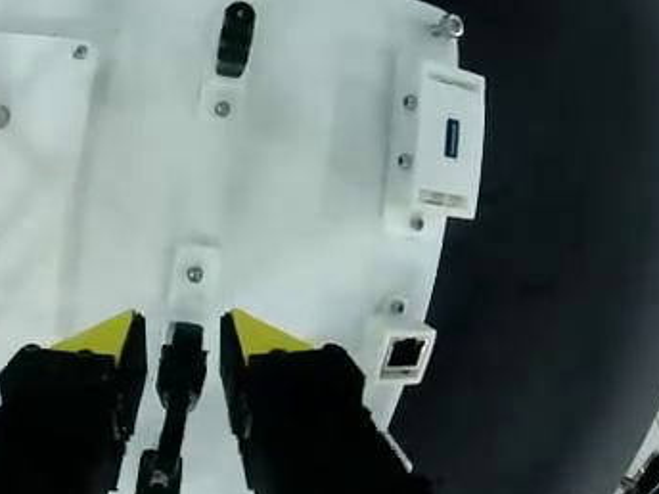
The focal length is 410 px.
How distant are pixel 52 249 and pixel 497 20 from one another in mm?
210

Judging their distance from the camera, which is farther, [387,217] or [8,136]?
[387,217]

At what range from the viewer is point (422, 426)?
182 millimetres

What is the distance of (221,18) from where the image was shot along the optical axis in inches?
4.63

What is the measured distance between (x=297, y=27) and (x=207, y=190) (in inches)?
2.57

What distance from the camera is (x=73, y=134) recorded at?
106 mm

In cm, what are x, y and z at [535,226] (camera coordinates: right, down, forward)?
(10.3, -0.5, 18.3)

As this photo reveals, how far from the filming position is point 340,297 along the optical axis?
0.147 metres

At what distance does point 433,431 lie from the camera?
185 mm

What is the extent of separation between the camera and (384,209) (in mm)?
146

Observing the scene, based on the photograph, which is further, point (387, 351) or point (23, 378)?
point (387, 351)

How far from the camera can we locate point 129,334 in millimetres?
86

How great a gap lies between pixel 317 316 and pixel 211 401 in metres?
0.050

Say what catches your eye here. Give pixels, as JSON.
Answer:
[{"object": "Ethernet cable", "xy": [161, 458]}]

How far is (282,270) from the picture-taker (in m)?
0.139

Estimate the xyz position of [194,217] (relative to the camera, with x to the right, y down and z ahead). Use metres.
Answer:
(-0.044, -0.009, 0.127)

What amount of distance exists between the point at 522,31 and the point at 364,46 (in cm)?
9.7
